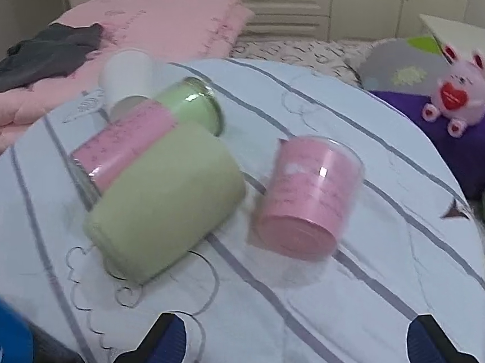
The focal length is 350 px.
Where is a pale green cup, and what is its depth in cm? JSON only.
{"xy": [164, 210], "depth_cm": 20.7}
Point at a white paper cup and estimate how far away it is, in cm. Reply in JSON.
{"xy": [125, 81], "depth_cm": 31.0}
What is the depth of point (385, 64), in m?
1.092
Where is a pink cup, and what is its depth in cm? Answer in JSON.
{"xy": [307, 199], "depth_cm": 21.8}
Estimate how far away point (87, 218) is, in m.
0.201
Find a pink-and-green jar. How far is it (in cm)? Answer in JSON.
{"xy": [133, 137], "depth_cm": 24.7}
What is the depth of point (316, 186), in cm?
22.2
